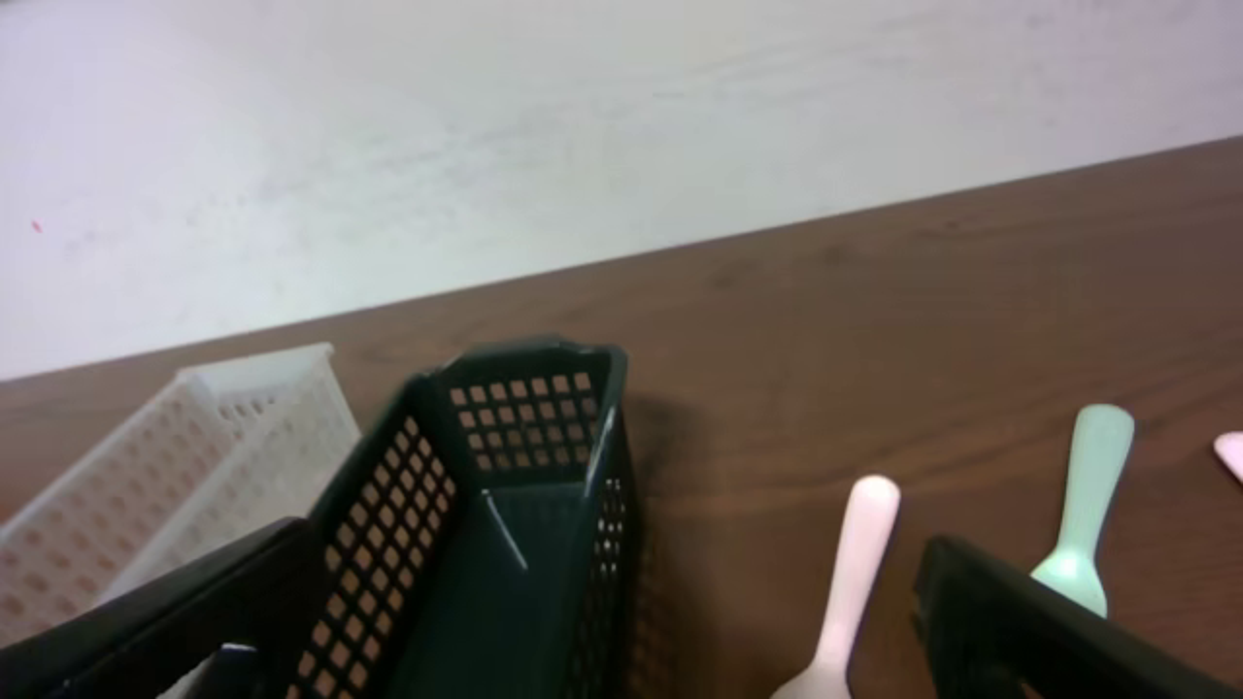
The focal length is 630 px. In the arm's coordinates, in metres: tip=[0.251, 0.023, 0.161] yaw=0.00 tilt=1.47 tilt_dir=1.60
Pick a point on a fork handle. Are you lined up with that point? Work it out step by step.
Fork handle: pixel (855, 565)
Going straight down, the gripper lands: below the picture
Gap right in the picture ≈ 0.057 m
Gap up in the picture ≈ 0.127 m
Picture right, in the arm's axes = (cos(yaw), sin(yaw)) = (cos(0.00), sin(0.00)) = (1.000, 0.000)
Picture up, in the arm's axes = (-sin(yaw), cos(yaw)) = (0.000, 1.000)
Move = gap right × picture right + gap up × picture up = 0.057 × (1.000, 0.000) + 0.127 × (0.000, 1.000) = (0.057, 0.127) m
New position = tip + move = (0.251, 0.023) + (0.057, 0.127) = (0.308, 0.150) m
Length of the move = √(0.057² + 0.127²) = 0.139 m
Lined up (within 0.02 m)? 0.139 ≥ 0.02, so no
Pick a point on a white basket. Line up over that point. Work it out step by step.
White basket: pixel (177, 457)
Going straight down, the gripper lands: below the picture
Gap right in the picture ≈ -0.315 m
Gap up in the picture ≈ 0.234 m
Picture right, in the arm's axes = (cos(yaw), sin(yaw)) = (cos(0.00), sin(0.00)) = (1.000, 0.000)
Picture up, in the arm's axes = (-sin(yaw), cos(yaw)) = (0.000, 1.000)
Move = gap right × picture right + gap up × picture up = -0.315 × (1.000, 0.000) + 0.234 × (0.000, 1.000) = (-0.315, 0.234) m
New position = tip + move = (0.251, 0.023) + (-0.315, 0.234) = (-0.064, 0.257) m
Length of the move = √((-0.315)² + 0.234²) = 0.392 m
Lined up to begin with (within 0.02 m)? 0.392 ≥ 0.02, so no
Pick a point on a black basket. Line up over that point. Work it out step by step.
Black basket: pixel (488, 525)
Going straight down, the gripper lands: below the picture
Gap right in the picture ≈ -0.129 m
Gap up in the picture ≈ 0.195 m
Picture right, in the arm's axes = (cos(yaw), sin(yaw)) = (cos(0.00), sin(0.00)) = (1.000, 0.000)
Picture up, in the arm's axes = (-sin(yaw), cos(yaw)) = (0.000, 1.000)
Move = gap right × picture right + gap up × picture up = -0.129 × (1.000, 0.000) + 0.195 × (0.000, 1.000) = (-0.129, 0.195) m
New position = tip + move = (0.251, 0.023) + (-0.129, 0.195) = (0.122, 0.218) m
Length of the move = √((-0.129)² + 0.195²) = 0.234 m
Lined up to begin with (within 0.02 m)? 0.234 ≥ 0.02, so no
